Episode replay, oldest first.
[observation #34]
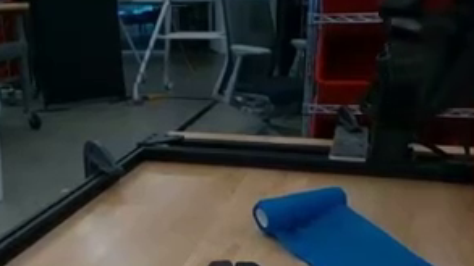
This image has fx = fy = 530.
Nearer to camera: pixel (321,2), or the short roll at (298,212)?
The short roll at (298,212) is nearer the lens.
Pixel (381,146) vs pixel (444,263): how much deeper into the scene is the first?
It's 0.8 ft deeper.
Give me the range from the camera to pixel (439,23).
Close to 1.6 ft.
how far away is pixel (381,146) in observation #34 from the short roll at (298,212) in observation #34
About 0.7 ft.
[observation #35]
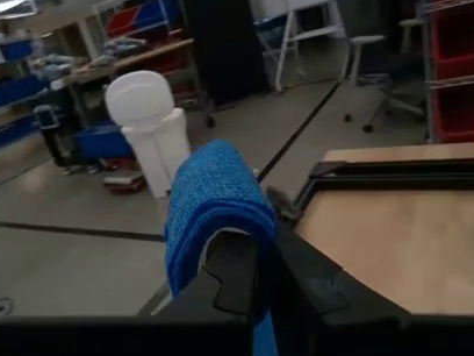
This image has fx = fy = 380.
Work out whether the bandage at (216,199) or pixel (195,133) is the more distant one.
The more distant is pixel (195,133).
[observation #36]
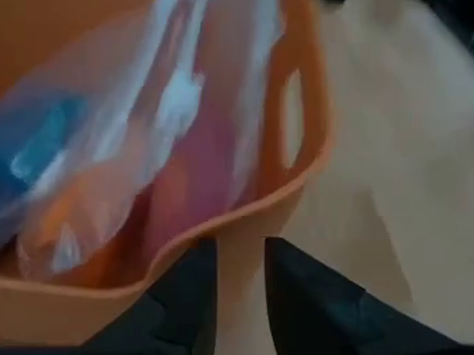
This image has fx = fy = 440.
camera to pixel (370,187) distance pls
It's roughly 1.0 ft from the lens.
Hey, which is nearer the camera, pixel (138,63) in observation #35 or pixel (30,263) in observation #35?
Pixel (30,263) in observation #35 is closer.
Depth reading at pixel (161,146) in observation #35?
Estimated at 8.5 ft.
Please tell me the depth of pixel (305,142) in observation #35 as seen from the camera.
9.7 ft from the camera.
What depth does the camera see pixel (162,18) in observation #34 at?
Close to 16.2 ft.
